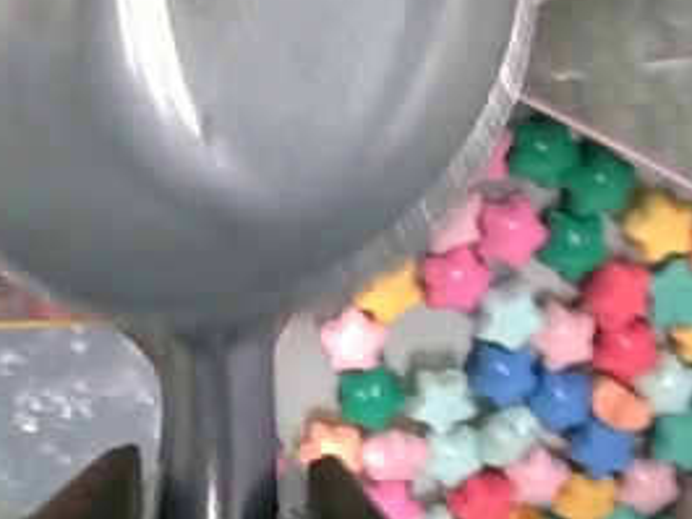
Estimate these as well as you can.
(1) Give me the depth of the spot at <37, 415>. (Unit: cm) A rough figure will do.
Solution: Roughly 35 cm from the viewpoint.
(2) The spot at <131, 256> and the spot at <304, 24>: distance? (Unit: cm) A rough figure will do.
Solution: Close to 4 cm.
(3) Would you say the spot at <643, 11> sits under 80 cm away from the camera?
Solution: Yes
